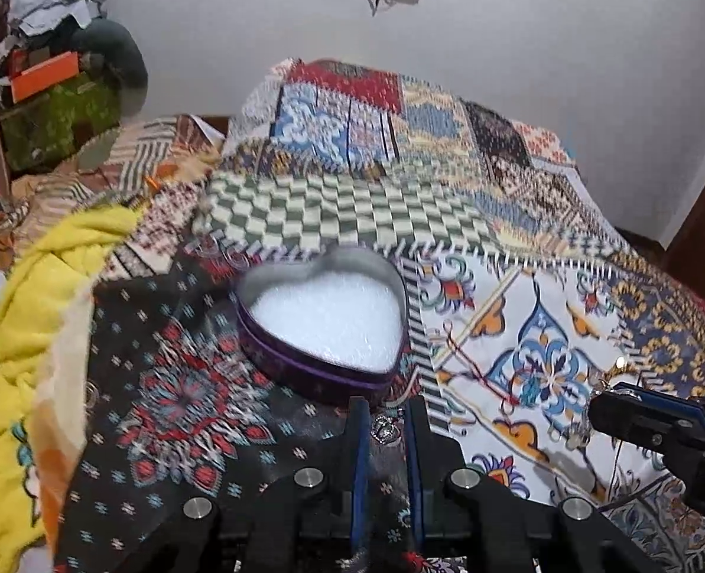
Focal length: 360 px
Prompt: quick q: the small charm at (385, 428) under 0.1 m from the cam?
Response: No

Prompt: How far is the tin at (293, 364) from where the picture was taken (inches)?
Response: About 6.8 in from the camera.

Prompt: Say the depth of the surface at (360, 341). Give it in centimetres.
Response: The camera is 18.7 cm from the surface at (360, 341).

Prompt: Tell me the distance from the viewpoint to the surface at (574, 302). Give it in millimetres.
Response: Around 262 mm.

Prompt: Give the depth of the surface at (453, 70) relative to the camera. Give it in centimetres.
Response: Around 126.4 cm.

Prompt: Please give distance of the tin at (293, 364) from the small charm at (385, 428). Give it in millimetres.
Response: roughly 58 mm

